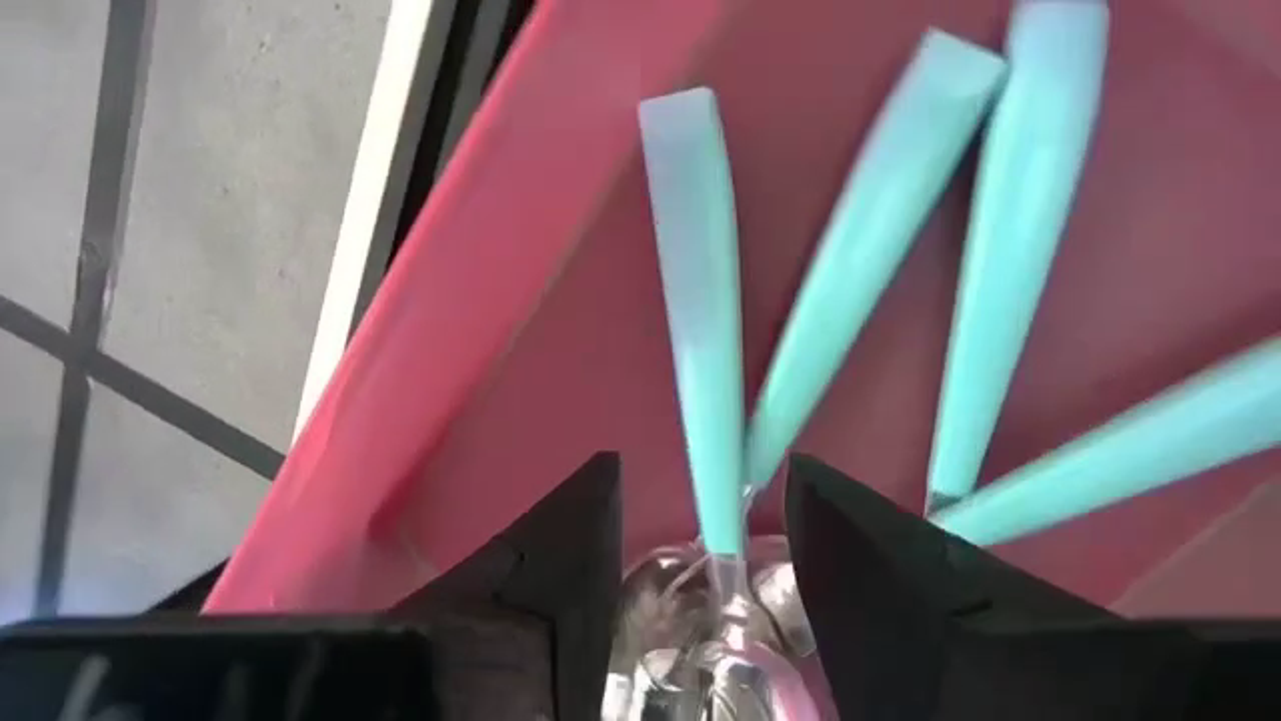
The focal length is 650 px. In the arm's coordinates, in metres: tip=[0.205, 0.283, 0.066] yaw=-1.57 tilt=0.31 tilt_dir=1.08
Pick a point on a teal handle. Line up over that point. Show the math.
Teal handle: pixel (693, 301)
Going straight down, the gripper lands at: (747, 402)
Gap right in the picture ≈ -0.013 m
Gap up in the picture ≈ 0.025 m
Picture right, in the arm's axes = (cos(yaw), sin(yaw)) = (cos(-1.57), sin(-1.57)) = (0.001, -1.000)
Picture up, in the arm's axes = (-sin(yaw), cos(yaw)) = (1.000, 0.001)
Move = gap right * picture right + gap up * picture up = -0.013 * (0.001, -1.000) + 0.025 * (1.000, 0.001) = (0.025, 0.013) m
Target = tip + move = (0.205, 0.283) + (0.025, 0.013) = (0.230, 0.296) m
Length of the move = sqrt(0.025^2 + 0.013^2) = 0.028 m
Lined up before the move (within 0.02 m)? 0.028 >= 0.02, so no
